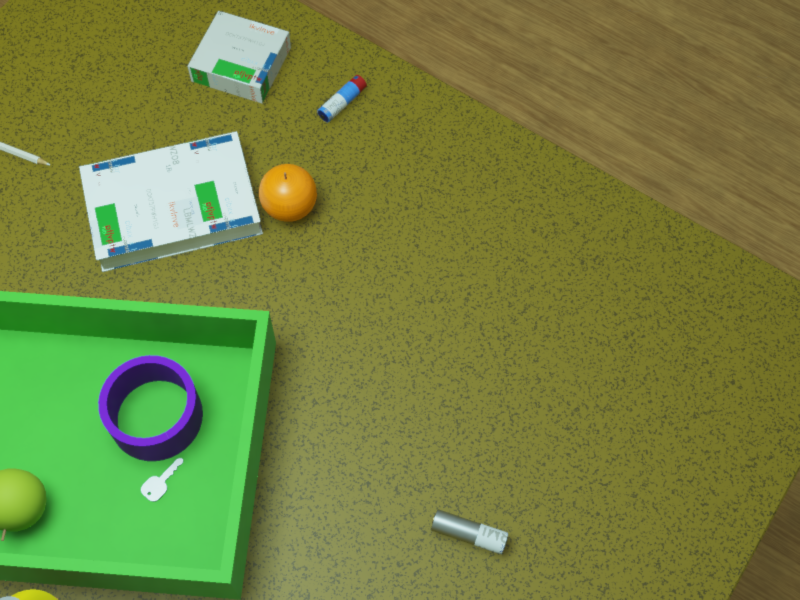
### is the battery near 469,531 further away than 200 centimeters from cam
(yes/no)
no

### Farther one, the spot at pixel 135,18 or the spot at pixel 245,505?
It would be the spot at pixel 135,18.

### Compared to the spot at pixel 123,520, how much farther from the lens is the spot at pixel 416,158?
Something like 18.6 centimeters.

